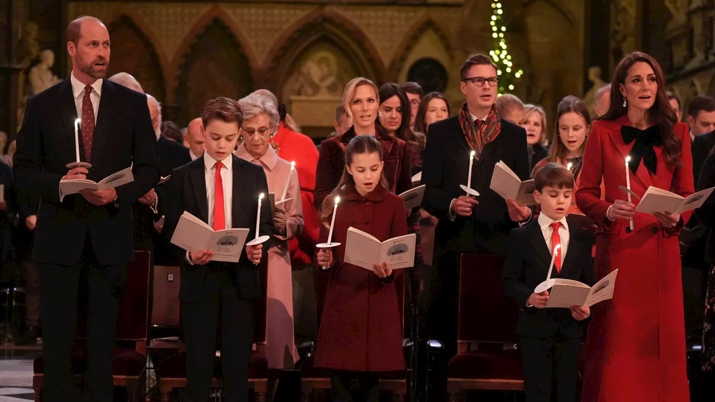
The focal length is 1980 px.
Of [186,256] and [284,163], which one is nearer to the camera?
[186,256]

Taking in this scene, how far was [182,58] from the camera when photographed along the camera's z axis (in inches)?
1078

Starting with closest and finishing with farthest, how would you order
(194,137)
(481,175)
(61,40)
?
(481,175) < (194,137) < (61,40)

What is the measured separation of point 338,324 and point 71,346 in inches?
49.3

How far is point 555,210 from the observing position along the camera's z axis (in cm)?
856

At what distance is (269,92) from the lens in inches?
468

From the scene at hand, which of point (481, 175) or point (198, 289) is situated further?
point (481, 175)

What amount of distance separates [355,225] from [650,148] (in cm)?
138

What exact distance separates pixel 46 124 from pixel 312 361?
1669 millimetres

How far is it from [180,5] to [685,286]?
57.2ft

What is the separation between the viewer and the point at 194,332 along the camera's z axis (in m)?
8.37

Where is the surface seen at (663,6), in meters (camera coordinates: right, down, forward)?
(3.76, -2.38, 24.30)

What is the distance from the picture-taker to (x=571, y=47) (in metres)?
27.8

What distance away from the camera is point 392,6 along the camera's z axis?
27.7 m

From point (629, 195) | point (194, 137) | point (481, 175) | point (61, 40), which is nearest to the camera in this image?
point (629, 195)

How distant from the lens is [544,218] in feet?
28.3

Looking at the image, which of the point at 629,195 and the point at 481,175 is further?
the point at 481,175

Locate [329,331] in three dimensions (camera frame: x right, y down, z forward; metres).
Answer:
(-0.13, 0.58, 8.77)

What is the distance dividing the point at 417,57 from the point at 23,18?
5524mm

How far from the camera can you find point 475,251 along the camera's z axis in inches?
391

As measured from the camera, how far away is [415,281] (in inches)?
396

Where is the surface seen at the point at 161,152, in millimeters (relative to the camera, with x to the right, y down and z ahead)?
(-1178, -290, 11867)

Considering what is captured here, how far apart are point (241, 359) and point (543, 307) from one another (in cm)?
130
